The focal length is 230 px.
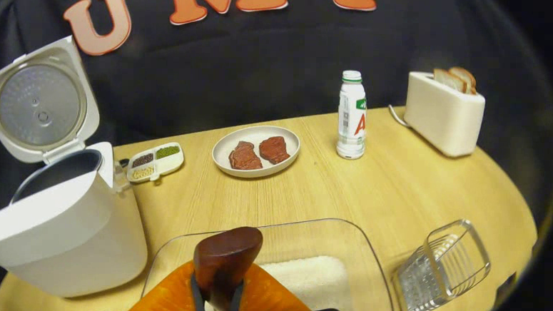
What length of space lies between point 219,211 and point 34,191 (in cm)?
37.7

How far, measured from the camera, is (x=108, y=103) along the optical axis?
0.673 metres

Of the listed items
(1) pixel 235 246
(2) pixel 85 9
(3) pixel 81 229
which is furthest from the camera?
(2) pixel 85 9

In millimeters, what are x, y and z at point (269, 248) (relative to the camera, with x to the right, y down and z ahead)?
(-4, 148, 297)

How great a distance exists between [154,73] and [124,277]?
27.42 inches

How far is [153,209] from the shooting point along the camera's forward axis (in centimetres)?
38.9

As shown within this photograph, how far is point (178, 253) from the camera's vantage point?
11.52 inches

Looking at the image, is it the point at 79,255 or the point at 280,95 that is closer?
the point at 79,255

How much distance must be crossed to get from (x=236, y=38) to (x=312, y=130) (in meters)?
0.384

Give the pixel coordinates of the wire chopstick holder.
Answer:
[442,268]

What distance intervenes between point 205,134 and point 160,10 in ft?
1.627

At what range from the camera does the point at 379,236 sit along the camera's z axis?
0.293 metres

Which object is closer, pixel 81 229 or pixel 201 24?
pixel 81 229

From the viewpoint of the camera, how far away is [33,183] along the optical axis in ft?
0.790

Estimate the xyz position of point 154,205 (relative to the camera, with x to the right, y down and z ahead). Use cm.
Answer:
(-24.3, 11.7, 40.1)

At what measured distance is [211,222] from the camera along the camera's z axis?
356mm

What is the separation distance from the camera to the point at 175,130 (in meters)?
0.777

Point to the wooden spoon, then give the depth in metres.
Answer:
[224,256], 0.091 metres

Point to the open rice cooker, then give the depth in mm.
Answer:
(63, 232), 132 mm

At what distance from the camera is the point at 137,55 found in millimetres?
582
